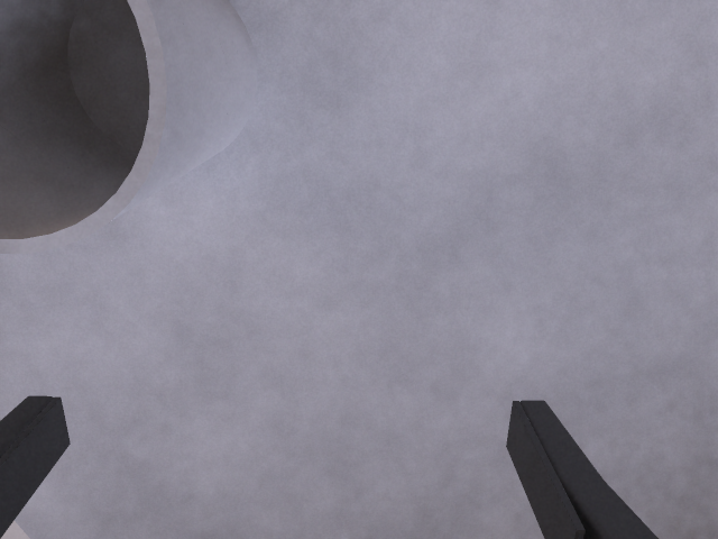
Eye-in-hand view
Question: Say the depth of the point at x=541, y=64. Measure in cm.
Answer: 19.3 cm.

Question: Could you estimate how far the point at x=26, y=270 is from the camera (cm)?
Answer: 21.6 cm.

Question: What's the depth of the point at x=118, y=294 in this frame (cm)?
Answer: 22.0 cm.

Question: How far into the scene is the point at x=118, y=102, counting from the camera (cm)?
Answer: 19.1 cm.

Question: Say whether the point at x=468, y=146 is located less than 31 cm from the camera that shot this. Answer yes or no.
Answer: Yes.

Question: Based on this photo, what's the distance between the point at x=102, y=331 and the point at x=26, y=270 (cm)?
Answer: 3.8 cm.

